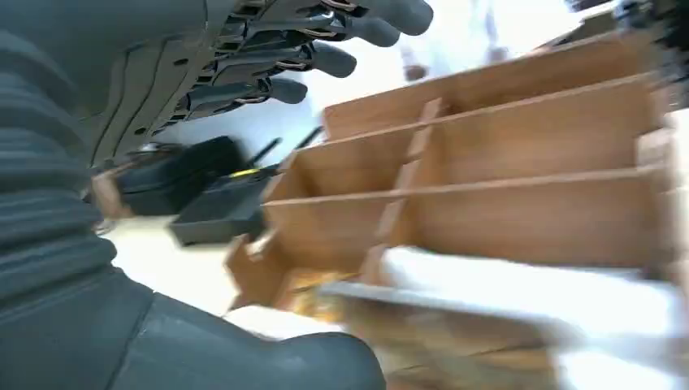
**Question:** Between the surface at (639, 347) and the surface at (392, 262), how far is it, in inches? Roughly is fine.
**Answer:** 3 inches

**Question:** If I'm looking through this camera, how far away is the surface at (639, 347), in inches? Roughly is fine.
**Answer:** 4 inches

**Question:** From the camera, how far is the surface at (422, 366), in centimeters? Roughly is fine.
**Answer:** 10 centimeters

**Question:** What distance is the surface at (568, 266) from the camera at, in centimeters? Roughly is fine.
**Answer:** 15 centimeters

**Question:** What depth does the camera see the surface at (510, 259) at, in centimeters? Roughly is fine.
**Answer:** 16 centimeters

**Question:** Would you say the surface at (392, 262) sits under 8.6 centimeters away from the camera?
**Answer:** No

